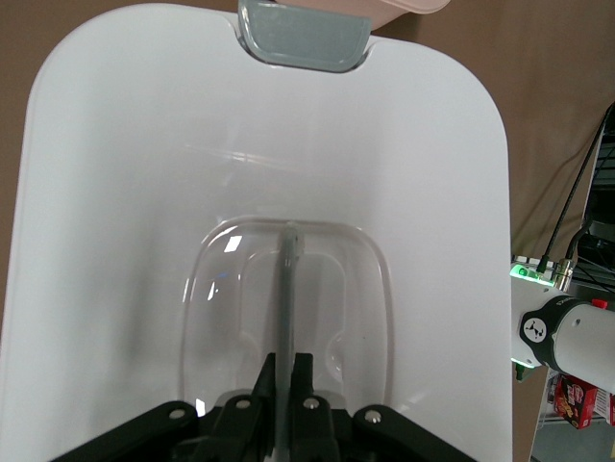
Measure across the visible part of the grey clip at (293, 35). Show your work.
True size: about 5.9 cm
Endpoints: (239, 26), (364, 48)
Apparent size = sqrt((364 - 239)^2 + (48 - 26)^2) = 127 px
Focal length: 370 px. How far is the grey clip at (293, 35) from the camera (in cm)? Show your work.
Depth = focal length * true size / apparent size = 370 * 5.9 / 127 = 17.2 cm
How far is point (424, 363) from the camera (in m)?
0.186
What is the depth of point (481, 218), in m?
0.191
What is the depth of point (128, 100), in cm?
16.1
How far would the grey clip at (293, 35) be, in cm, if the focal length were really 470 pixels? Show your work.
Depth = focal length * true size / apparent size = 470 * 5.9 / 127 = 21.8 cm
